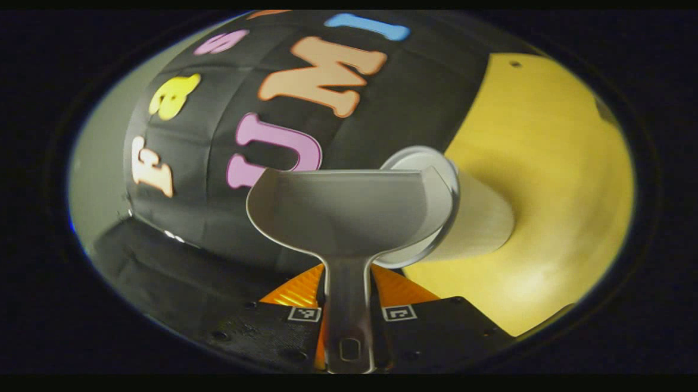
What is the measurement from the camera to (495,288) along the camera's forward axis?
231 millimetres

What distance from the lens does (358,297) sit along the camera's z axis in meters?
0.085

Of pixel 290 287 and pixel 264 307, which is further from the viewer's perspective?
pixel 290 287

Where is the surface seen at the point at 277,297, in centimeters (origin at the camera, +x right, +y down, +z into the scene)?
(-3.7, 6.0, 8.1)

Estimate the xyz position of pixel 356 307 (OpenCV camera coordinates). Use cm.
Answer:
(0.4, 6.3, 8.1)

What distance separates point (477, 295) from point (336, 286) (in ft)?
1.147

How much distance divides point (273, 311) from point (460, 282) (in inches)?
15.59

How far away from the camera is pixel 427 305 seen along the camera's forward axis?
6.8cm

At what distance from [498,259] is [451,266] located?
12.2cm

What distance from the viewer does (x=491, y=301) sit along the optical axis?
0.727ft

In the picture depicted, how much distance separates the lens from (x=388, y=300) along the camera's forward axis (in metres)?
0.082

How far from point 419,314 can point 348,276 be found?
0.045m

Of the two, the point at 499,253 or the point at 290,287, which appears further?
the point at 499,253

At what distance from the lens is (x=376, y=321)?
0.066 meters

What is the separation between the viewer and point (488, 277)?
0.258m

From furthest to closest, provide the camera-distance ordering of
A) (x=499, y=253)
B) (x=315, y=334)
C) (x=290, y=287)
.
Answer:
(x=499, y=253) > (x=290, y=287) > (x=315, y=334)

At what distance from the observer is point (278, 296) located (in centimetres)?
8.2
